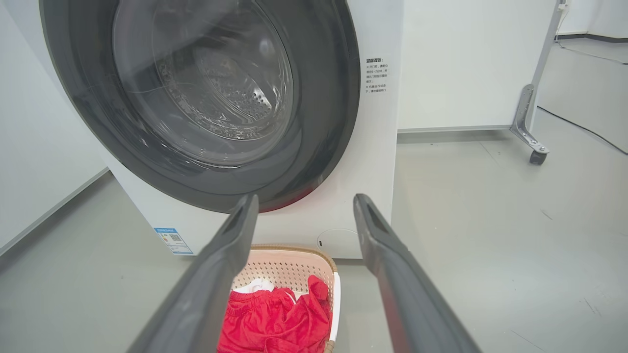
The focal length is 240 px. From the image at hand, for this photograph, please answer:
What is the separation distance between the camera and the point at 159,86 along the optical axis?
0.428 meters

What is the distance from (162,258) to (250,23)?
738mm

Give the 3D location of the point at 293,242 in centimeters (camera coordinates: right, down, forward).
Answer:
(-5.2, 11.2, 58.5)

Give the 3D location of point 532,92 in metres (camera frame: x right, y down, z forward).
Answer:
(0.796, -0.383, 0.856)

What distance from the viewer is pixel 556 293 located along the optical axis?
0.491 m

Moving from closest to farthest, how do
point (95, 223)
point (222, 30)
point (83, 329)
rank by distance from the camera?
point (222, 30) → point (83, 329) → point (95, 223)

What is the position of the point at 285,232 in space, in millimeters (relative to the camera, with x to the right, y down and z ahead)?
(-68, 85, 567)

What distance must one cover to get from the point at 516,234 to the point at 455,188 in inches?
9.17

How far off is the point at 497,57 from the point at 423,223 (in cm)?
65.0

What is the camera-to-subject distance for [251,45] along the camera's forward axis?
36.2 centimetres

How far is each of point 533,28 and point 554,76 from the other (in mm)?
1164

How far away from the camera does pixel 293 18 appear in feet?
0.991

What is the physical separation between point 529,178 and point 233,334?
39.03 inches

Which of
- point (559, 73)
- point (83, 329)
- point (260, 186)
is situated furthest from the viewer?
point (559, 73)

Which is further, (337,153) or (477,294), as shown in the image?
(477,294)

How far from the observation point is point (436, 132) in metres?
1.103

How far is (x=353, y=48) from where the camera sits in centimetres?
31.0

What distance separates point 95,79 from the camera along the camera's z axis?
0.391 m

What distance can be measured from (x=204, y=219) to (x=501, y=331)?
2.194ft

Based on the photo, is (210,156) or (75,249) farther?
(75,249)

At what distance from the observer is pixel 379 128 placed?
39.2 cm

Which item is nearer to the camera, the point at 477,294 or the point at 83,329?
the point at 477,294

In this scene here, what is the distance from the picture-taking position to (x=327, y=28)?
0.299 metres
